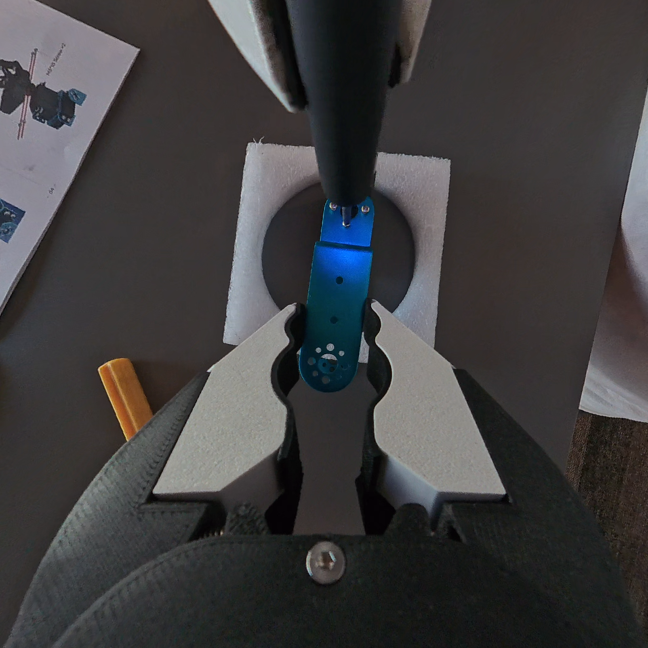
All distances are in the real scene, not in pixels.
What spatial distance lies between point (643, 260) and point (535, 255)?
5.6 cm

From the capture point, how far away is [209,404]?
0.084 m

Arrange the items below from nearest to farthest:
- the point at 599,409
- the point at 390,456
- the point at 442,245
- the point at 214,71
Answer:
the point at 390,456 < the point at 442,245 < the point at 214,71 < the point at 599,409

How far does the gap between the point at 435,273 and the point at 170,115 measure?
191mm

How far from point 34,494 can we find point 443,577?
0.255 m

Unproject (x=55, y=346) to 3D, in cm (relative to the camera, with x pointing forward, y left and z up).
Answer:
(20.7, 16.4, -1.5)

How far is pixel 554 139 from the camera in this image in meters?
0.191

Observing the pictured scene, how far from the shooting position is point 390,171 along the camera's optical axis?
193 millimetres

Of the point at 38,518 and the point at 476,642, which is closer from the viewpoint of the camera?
the point at 476,642

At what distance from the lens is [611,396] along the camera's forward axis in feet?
0.880

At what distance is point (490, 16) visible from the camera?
0.199 metres

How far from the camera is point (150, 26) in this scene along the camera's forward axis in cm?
21.7

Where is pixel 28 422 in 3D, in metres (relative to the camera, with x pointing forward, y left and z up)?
(0.204, 0.180, -0.061)

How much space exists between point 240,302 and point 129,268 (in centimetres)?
7.3

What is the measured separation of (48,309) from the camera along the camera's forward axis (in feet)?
0.686

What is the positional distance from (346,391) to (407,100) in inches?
7.03

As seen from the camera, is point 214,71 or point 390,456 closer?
point 390,456

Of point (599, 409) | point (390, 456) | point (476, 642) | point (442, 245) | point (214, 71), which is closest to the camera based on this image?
point (476, 642)

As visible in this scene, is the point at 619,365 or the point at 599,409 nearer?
the point at 619,365

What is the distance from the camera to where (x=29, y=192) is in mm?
215

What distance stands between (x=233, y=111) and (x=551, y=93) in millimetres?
191

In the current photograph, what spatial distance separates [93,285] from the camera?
0.208 m

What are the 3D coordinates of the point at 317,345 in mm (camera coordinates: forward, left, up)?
(141, 2, -10)
